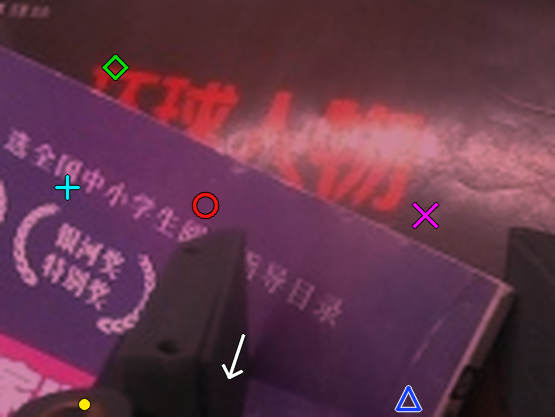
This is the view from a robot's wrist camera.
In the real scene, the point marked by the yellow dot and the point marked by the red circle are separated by 4 cm, point to point.
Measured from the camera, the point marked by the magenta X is 12 cm away.
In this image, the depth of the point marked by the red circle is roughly 10 cm.
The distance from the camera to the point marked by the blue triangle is 9 cm.
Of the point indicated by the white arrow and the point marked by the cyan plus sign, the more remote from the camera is the point marked by the cyan plus sign.
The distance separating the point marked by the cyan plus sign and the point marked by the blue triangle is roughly 6 cm.
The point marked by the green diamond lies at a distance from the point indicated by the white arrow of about 10 cm.
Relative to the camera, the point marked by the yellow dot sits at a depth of 7 cm.
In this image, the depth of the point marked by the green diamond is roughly 16 cm.
